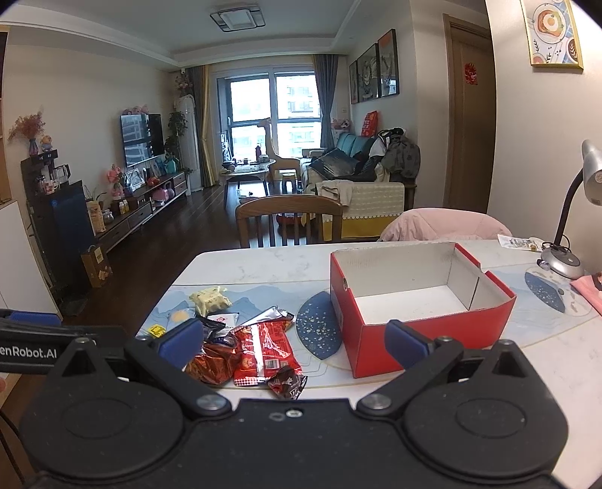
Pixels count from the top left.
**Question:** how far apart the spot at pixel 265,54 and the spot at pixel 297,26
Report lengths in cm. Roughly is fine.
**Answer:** About 85 cm

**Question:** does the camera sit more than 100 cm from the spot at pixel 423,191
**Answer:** Yes

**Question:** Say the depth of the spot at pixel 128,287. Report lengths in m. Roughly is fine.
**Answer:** About 1.97 m

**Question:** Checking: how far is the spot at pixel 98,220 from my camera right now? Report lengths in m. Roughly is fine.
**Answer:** About 2.13 m

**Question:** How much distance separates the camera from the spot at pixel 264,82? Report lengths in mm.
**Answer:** About 4302 mm

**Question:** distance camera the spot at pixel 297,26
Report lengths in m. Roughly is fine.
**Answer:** About 2.94 m

